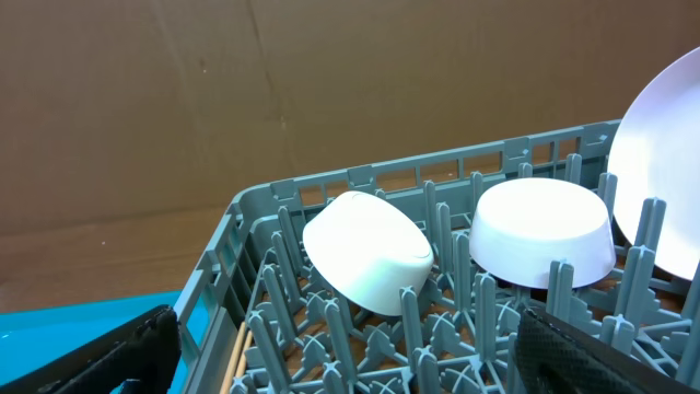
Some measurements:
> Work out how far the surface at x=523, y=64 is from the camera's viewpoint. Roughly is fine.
About 54 centimetres.
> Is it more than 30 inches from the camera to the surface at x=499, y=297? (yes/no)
No
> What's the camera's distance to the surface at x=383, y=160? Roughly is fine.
About 61 centimetres.
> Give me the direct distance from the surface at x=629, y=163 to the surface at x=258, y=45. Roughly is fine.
Best guess: 50 centimetres.
